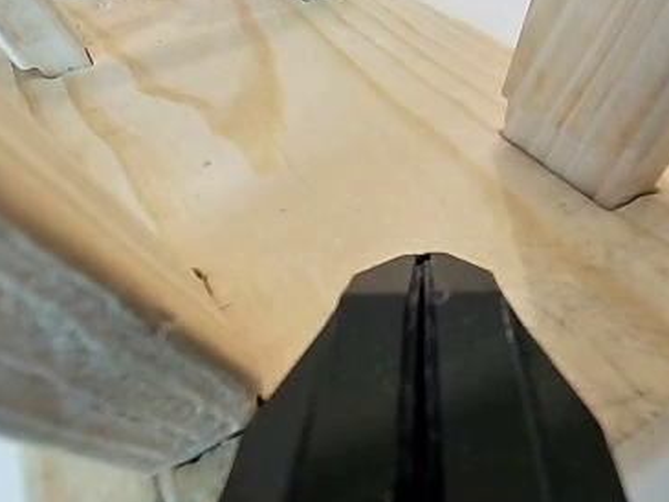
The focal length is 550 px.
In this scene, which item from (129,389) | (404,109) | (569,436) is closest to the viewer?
(569,436)

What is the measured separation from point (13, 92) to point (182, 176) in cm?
7.9

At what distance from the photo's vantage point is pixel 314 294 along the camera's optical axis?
115 mm

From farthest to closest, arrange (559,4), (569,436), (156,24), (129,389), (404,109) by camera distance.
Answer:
(156,24), (404,109), (559,4), (129,389), (569,436)

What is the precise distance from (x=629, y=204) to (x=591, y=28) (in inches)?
1.55

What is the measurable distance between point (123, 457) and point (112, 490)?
12mm

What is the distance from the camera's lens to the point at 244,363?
0.093 meters

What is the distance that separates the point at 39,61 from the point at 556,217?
0.172 m

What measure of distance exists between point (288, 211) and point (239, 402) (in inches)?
2.12

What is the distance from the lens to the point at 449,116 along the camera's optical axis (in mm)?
150

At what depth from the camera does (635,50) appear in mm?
98

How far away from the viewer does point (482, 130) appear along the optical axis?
14.3 centimetres

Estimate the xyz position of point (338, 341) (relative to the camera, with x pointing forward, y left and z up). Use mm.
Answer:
(72, -1, -12)

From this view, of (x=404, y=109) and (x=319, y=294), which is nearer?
(x=319, y=294)

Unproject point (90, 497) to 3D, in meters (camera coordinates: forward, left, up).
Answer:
(0.094, 0.037, -0.038)

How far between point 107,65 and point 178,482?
151 mm

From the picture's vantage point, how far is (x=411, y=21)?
0.639ft

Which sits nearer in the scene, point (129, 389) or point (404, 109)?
point (129, 389)

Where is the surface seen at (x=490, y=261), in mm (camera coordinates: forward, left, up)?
(113, -33, -2)

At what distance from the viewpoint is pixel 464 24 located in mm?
190

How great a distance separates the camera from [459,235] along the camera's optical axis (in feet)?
0.393

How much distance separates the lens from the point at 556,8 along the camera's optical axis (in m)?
0.109

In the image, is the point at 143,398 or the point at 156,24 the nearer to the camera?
the point at 143,398
